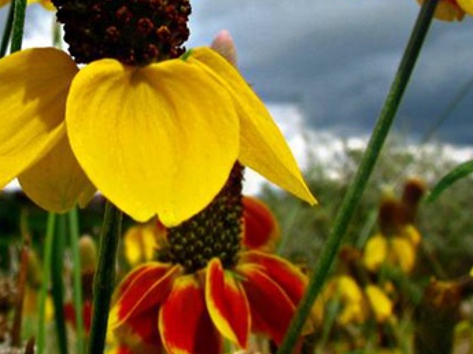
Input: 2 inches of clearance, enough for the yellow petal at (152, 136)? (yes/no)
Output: Yes.
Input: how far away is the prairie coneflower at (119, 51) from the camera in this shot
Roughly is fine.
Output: 5 inches.
